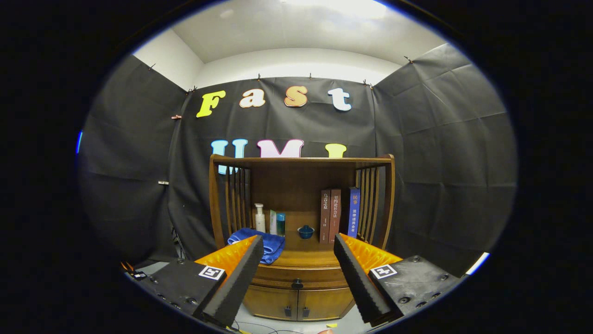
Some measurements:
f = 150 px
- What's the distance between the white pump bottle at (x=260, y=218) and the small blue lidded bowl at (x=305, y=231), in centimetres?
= 21.2
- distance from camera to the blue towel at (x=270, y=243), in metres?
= 0.462
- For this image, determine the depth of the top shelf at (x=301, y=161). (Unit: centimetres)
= 40.8
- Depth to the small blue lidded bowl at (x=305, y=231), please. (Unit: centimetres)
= 62.2
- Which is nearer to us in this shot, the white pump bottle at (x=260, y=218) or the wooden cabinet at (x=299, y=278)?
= wooden cabinet
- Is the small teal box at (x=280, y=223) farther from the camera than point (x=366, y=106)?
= nope
